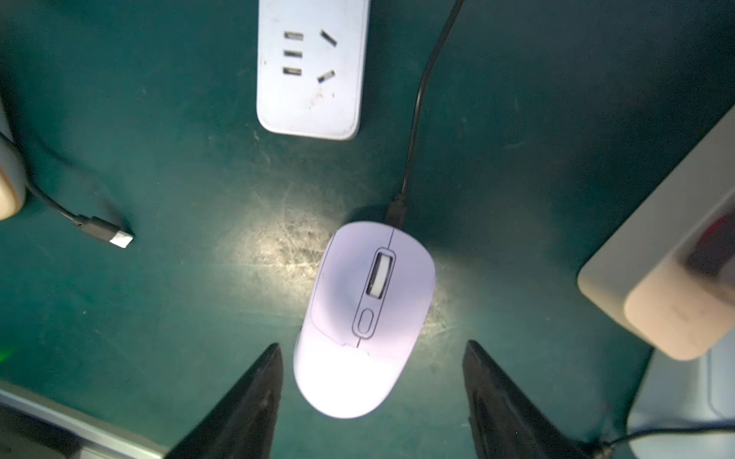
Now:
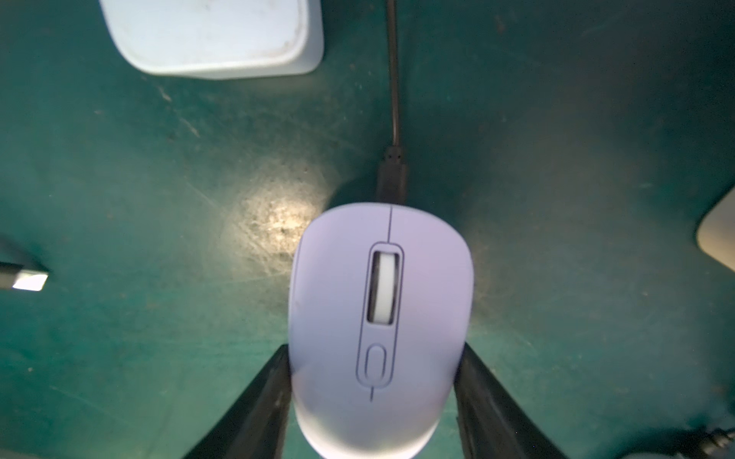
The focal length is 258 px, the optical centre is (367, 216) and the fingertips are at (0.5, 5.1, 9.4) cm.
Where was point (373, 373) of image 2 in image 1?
[363, 328]
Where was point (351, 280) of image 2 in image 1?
[360, 266]
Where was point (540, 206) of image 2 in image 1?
[479, 245]
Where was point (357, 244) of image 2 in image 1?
[368, 246]
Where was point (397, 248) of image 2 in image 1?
[393, 254]
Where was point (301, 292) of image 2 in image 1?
[327, 267]
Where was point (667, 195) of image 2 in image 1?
[558, 251]
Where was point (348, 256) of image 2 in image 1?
[361, 252]
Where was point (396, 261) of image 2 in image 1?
[390, 261]
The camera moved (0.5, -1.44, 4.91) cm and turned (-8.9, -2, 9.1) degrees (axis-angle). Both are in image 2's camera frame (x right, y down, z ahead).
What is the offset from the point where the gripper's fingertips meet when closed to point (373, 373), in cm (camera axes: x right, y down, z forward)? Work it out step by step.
In image 1: (363, 328)
Lens distortion: small
Corrected for the turn = (363, 328) rotated by (8.9, 2, -9.1) degrees = (386, 282)
Parallax in y = 282 - 373 = -91 px
Pixels from centre = 282 - 216 = 66 px
Depth = (focal length × move down - pixels from centre × move ahead) / parallax = (258 × (-1.44) - 66 × 4.91) / (-91) = (-371.52 - 324.06) / (-91) = -695.58 / (-91) = 7.6 cm
Right of the camera ≈ 0.2 cm
Down from the camera ≈ 4.4 cm
From the fingertips = (right, down, depth) - fingertips = (0.2, 4.4, 7.6) - (0.5, 5.1, 9.4) = (-0.3, -0.7, -1.8) cm
Between the fingers? maybe
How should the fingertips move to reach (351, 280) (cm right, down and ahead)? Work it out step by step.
In image 1: (360, 266)
Lens distortion: small
Corrected for the turn = (360, 266) rotated by (8.9, 2, -9.1) degrees = (374, 225)
Parallax in y = 225 - 280 = -55 px
Pixels from centre = 225 - 216 = 9 px
Depth = (focal length × move down - pixels from centre × move ahead) / parallax = (258 × (-1.44) - 9 × 4.91) / (-55) = (-371.52 - 44.19) / (-55) = -415.71 / (-55) = 7.6 cm
Right of the camera = (x - centre x) × depth / focal length = (351 - 367) × 7.6 / 258 = -0.5 cm
Down from the camera = (y - centre y) × depth / focal length = (280 - 216) × 7.6 / 258 = 1.9 cm
From the fingertips = (right, down, depth) - fingertips = (-0.5, 1.9, 7.6) - (0.5, 5.1, 9.4) = (-1.0, -3.2, -1.8) cm
Between the fingers? no
